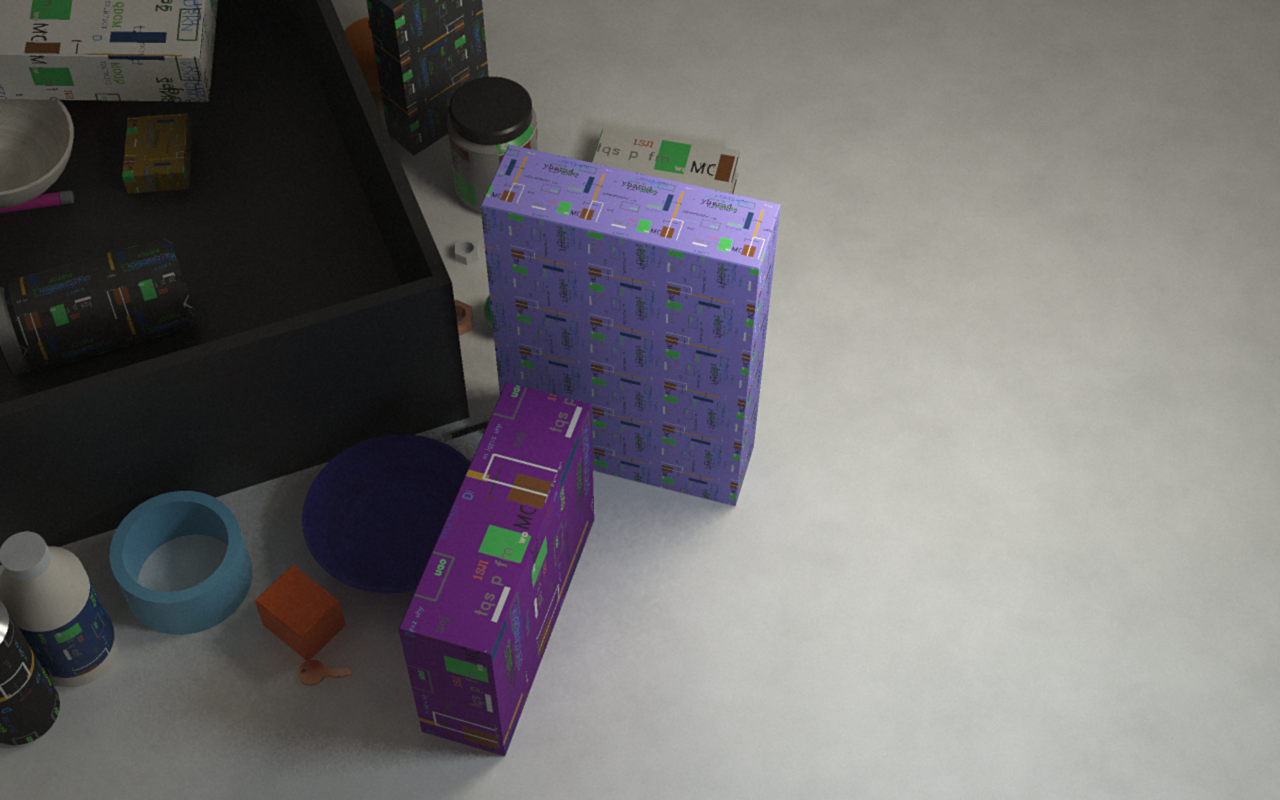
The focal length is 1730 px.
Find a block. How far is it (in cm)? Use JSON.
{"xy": [300, 613], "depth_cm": 123.3}
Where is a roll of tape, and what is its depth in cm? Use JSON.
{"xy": [163, 528], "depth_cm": 129.6}
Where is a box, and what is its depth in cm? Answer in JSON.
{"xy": [157, 153], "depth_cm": 150.6}
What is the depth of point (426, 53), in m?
1.464
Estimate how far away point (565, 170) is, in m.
1.145
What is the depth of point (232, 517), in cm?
126.8
